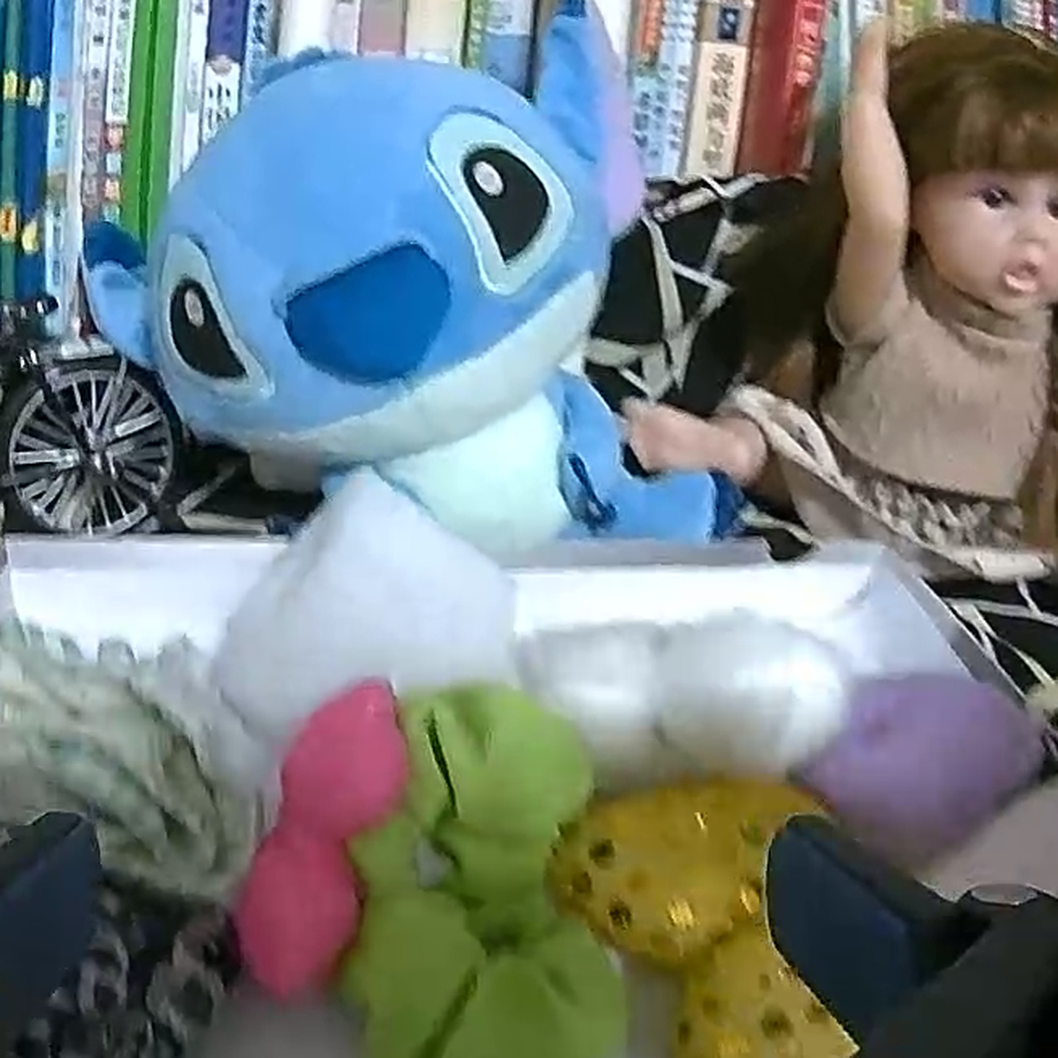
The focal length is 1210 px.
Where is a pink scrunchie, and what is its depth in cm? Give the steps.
Pixel: (314, 839)
Edge pixels: (269, 996), (374, 680)
Apparent size = √((374 − 269)² + (996 − 680)²) = 333 px
Actual size ≈ 7.0 cm
Depth = focal length × actual size / apparent size = 1210 × 7.0 / 333 = 25.4 cm
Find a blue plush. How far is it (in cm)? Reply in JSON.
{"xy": [370, 296], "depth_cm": 33.1}
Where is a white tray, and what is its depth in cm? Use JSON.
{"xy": [125, 572], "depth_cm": 36.5}
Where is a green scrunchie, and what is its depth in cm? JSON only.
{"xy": [466, 957], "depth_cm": 23.7}
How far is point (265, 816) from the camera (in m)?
0.250
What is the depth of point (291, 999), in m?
0.250
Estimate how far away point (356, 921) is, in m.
0.241
